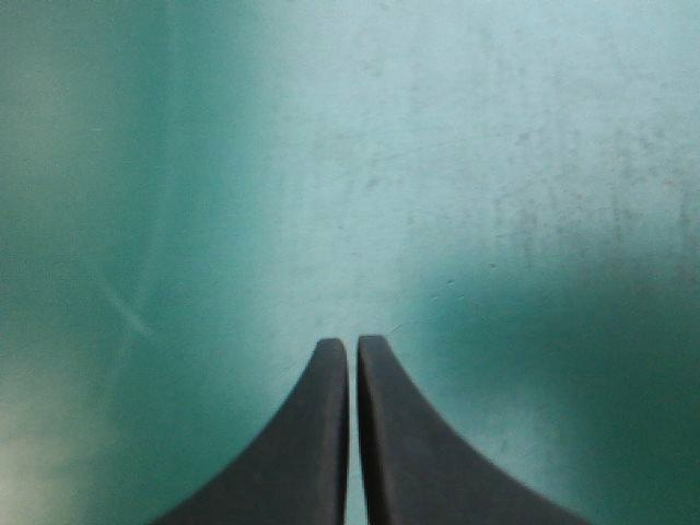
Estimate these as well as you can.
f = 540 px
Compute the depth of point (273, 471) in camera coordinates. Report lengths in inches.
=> 2.7
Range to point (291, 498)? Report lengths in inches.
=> 2.5
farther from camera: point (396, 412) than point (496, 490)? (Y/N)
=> Y.
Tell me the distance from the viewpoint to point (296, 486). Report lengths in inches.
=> 2.6
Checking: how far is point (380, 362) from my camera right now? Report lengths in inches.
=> 4.0
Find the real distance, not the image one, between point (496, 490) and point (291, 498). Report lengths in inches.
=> 0.9
